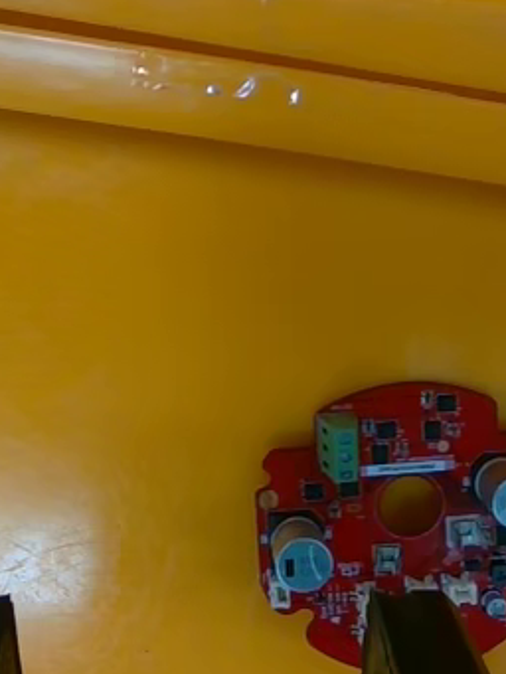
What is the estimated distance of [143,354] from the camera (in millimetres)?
225

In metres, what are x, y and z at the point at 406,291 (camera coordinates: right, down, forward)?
(0.043, -0.013, 0.225)

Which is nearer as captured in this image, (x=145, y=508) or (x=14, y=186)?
(x=14, y=186)

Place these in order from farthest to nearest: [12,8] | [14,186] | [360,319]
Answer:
[360,319]
[14,186]
[12,8]

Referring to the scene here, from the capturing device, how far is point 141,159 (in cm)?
20.5

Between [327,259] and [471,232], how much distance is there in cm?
4.1

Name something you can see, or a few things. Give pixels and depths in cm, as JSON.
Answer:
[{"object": "yellow bin", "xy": [38, 293], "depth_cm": 21.6}]

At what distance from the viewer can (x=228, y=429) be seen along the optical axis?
0.775ft

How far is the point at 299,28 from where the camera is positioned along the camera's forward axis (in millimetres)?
136

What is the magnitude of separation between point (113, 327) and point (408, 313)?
8.4 cm

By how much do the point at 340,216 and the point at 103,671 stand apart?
6.65 inches

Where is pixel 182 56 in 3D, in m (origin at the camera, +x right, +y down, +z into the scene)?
(-0.013, -0.051, 0.136)

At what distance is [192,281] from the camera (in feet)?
0.72

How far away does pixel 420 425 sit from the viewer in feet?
0.78

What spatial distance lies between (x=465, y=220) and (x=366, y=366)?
0.165 ft

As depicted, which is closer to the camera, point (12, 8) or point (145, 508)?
point (12, 8)

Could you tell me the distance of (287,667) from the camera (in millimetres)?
270

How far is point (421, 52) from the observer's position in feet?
0.46
